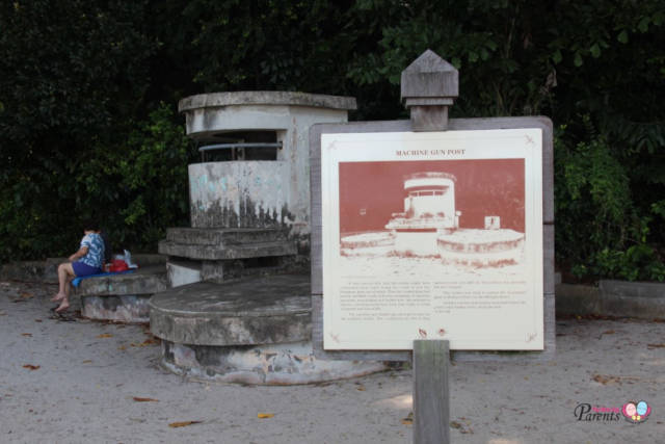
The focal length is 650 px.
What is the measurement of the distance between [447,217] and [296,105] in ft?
13.2

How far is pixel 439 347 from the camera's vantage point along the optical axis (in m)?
2.60

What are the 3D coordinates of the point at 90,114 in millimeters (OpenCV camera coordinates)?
(-3070, -1360, 8312)

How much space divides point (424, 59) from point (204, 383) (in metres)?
3.05

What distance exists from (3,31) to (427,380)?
7.29 metres

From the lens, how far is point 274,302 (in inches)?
195

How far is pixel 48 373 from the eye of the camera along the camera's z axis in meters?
5.10

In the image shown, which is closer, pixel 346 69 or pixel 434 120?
pixel 434 120

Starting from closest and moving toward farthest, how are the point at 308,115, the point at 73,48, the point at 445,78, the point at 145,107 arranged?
the point at 445,78, the point at 308,115, the point at 73,48, the point at 145,107

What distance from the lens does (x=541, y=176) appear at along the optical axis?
2596mm

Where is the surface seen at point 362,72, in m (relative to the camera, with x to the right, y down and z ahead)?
(0.34, -1.71, 7.46)

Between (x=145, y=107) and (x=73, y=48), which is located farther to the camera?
(x=145, y=107)

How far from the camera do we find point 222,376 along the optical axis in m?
4.68

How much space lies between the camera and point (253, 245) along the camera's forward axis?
603 cm

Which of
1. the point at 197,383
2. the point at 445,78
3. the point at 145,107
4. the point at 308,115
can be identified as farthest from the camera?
the point at 145,107

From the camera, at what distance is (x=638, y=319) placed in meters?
6.60

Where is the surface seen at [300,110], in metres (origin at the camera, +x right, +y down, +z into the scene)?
(-0.31, -1.09, 6.44)

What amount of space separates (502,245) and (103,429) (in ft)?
8.54

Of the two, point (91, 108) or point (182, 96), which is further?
point (182, 96)

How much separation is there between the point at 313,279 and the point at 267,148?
466 centimetres

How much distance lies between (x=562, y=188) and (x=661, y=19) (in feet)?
6.38

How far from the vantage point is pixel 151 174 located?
29.1 feet

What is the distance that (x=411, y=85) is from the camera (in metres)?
2.59
